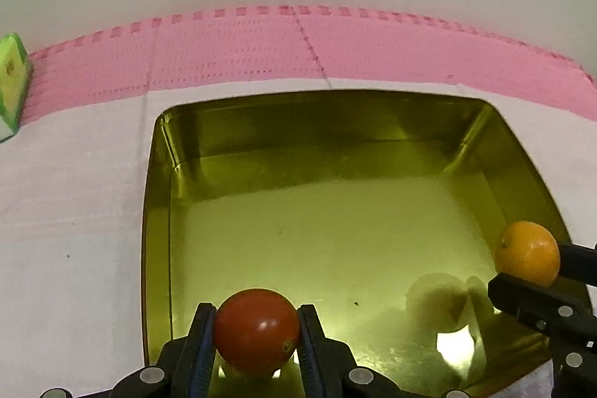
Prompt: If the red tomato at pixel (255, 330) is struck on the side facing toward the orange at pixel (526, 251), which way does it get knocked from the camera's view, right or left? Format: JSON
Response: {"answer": "left"}

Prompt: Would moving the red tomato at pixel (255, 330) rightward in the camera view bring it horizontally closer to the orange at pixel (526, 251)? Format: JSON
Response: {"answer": "yes"}

